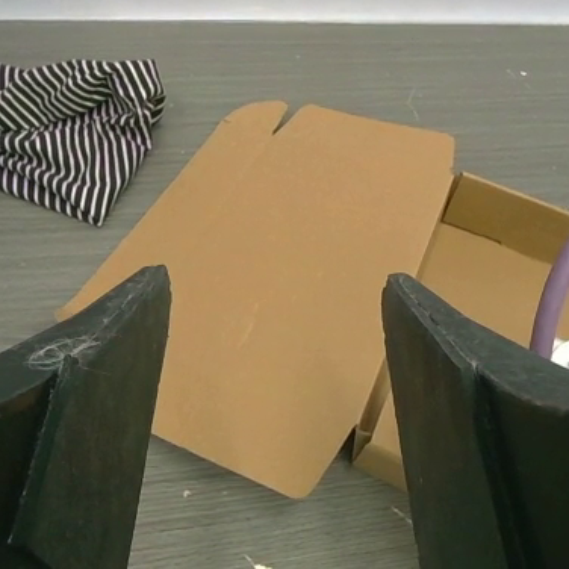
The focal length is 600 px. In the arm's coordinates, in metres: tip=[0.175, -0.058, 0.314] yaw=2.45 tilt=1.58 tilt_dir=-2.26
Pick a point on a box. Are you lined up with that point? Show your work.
Box: at (280, 232)
Going straight down, the gripper lands at: (221, 534)
Offset right in the picture ≈ 0.033 m
Offset up in the picture ≈ 0.228 m
Picture right, in the arm's axes = (cos(yaw), sin(yaw)) = (cos(2.45), sin(2.45)) = (-0.770, 0.638)
Picture up, in the arm's axes = (-sin(yaw), cos(yaw)) = (-0.638, -0.770)
Move = offset right · picture right + offset up · picture up = 0.033 · (-0.770, 0.638) + 0.228 · (-0.638, -0.770) = (-0.171, -0.155) m
Goal = tip + move = (0.175, -0.058) + (-0.171, -0.155) = (0.004, -0.213) m
Distance to move = √((-0.171)² + (-0.155)²) = 0.231 m
Lined up (within 0.02 m)? 0.231 ≥ 0.02, so no
